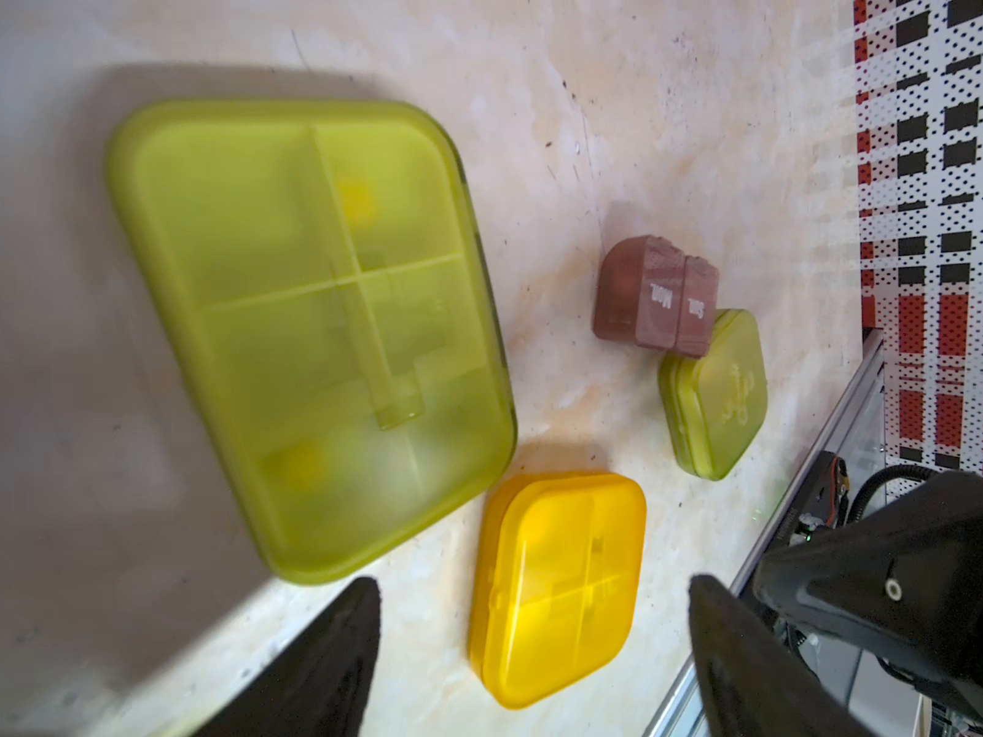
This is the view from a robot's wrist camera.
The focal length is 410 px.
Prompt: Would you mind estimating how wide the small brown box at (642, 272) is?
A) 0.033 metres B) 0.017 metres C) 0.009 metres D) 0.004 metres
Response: A) 0.033 metres

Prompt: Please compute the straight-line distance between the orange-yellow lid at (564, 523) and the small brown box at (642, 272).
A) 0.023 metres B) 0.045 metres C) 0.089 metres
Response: C) 0.089 metres

